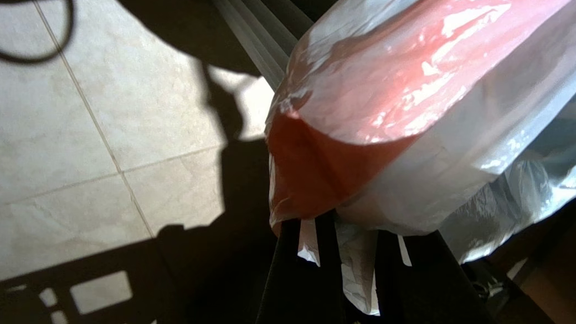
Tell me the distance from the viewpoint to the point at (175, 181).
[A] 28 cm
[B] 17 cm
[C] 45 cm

[C]

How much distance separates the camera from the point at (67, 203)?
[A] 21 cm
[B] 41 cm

[B]

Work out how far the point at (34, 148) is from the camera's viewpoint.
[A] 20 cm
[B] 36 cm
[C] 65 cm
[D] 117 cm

[B]

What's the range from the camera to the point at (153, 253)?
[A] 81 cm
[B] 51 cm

[B]

